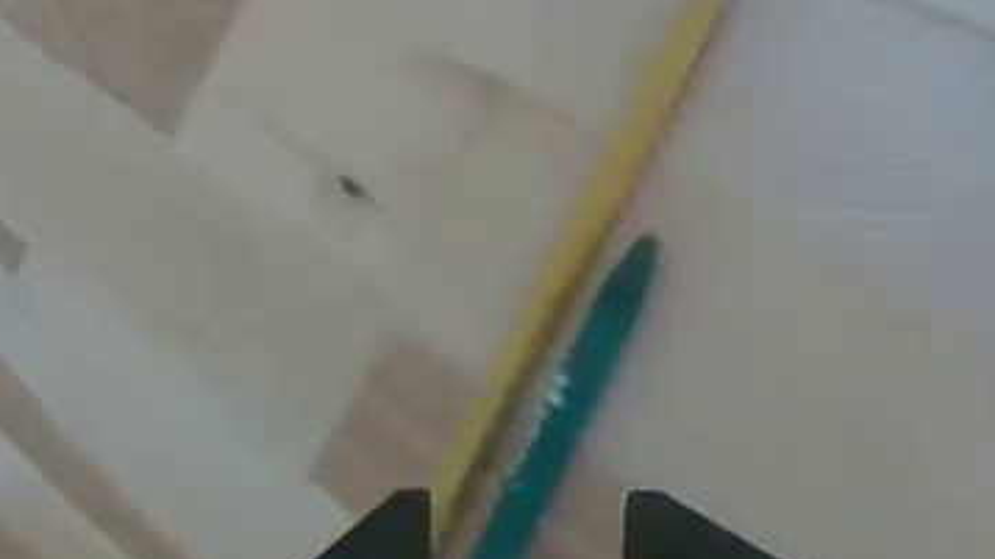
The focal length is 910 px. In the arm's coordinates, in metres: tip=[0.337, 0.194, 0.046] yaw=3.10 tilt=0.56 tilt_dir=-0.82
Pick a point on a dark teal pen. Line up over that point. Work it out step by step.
Dark teal pen: pixel (618, 304)
Where the gripper would land: (641, 482)
Offset right in the picture ≈ -0.004 m
Offset up in the picture ≈ 0.032 m
Picture right, in the arm's axes = (cos(yaw), sin(yaw)) = (cos(3.10), sin(3.10)) = (-0.999, 0.042)
Picture up, in the arm's axes = (-sin(yaw), cos(yaw)) = (-0.042, -0.999)
Move = offset right × picture right + offset up × picture up = -0.004 × (-0.999, 0.042) + 0.032 × (-0.042, -0.999) = (0.003, -0.032) m
Goal = tip + move = (0.337, 0.194) + (0.003, -0.032) = (0.340, 0.162) m
Length of the move = √(0.003² + (-0.032)²) = 0.032 m
Lined up already (within 0.02 m)? 0.032 ≥ 0.02, so no
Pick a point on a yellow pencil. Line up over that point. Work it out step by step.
Yellow pencil: pixel (668, 76)
Where the gripper would land: (641, 482)
Offset right in the picture ≈ 0.005 m
Offset up in the picture ≈ 0.074 m
Picture right, in the arm's axes = (cos(yaw), sin(yaw)) = (cos(3.10), sin(3.10)) = (-0.999, 0.042)
Picture up, in the arm's axes = (-sin(yaw), cos(yaw)) = (-0.042, -0.999)
Move = offset right × picture right + offset up × picture up = 0.005 × (-0.999, 0.042) + 0.074 × (-0.042, -0.999) = (-0.008, -0.074) m
Goal = tip + move = (0.337, 0.194) + (-0.008, -0.074) = (0.329, 0.120) m
Length of the move = √((-0.008)² + (-0.074)²) = 0.074 m
Lined up already (within 0.02 m)? 0.074 ≥ 0.02, so no
